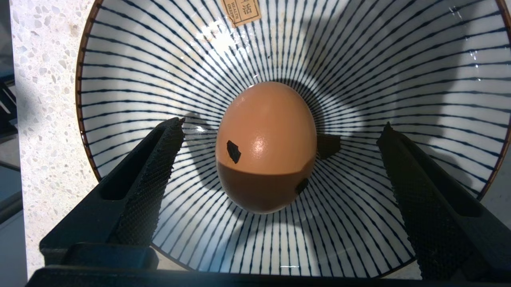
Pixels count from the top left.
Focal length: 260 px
> Is the blue-and-white striped dish @ [359, 52] closer to the image's left edge than to its right edge?
No
> Which way does the blue-and-white striped dish @ [359, 52] travel if it's shoved inward, toward the photo's middle, left or right?
Left
